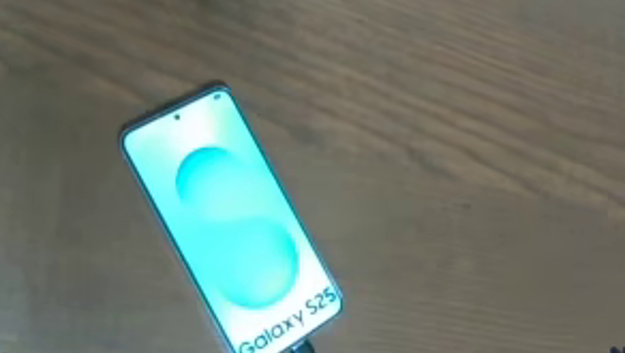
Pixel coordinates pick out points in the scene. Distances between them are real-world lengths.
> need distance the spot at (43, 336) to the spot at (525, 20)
38.2 cm
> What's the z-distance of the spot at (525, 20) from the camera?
50.5 cm
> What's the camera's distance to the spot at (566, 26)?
52.0 cm
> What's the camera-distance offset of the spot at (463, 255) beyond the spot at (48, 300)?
10.1 cm
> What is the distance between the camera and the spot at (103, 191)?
36.7 cm
